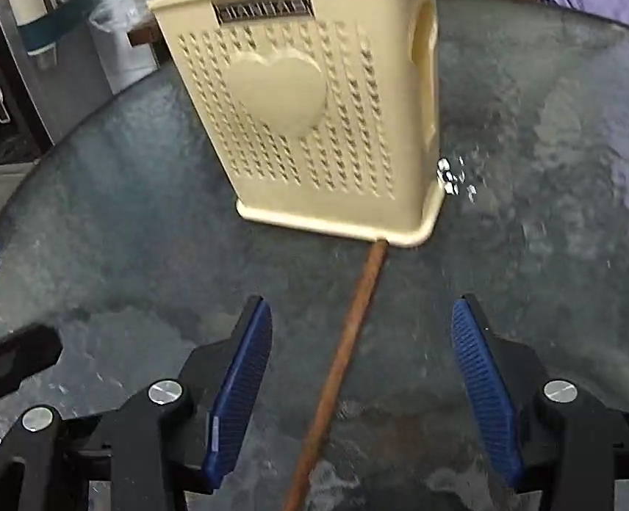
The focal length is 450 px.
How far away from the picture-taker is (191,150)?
39.2 cm

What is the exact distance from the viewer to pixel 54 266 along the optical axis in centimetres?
32.4

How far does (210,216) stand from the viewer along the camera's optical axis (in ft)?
1.054

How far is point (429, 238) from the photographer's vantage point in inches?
10.22

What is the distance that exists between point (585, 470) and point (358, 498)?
5.39 inches

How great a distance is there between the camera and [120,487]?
6.0 cm

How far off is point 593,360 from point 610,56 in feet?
1.176

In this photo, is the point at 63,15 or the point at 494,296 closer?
the point at 494,296

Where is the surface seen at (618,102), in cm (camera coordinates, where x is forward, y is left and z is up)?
(30.7, -25.9, 12.4)

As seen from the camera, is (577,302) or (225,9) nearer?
(225,9)

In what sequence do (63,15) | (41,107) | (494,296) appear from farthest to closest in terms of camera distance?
(41,107) > (63,15) > (494,296)

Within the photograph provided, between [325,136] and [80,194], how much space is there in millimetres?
285

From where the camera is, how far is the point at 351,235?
0.270 m

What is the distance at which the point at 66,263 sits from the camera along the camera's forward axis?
323mm

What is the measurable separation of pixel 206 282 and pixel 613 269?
24.0 cm

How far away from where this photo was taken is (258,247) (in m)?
0.288

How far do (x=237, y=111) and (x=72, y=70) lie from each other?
2.848 feet

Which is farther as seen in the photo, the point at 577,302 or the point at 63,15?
the point at 63,15

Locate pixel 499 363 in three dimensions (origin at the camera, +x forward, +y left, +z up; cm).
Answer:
(8.9, -3.8, -2.4)

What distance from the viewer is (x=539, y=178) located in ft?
0.893

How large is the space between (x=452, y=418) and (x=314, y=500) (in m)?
0.070

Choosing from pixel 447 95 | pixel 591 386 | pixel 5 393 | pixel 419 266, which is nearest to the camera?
pixel 5 393

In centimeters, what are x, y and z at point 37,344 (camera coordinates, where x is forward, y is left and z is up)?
(14.2, 10.1, -3.6)
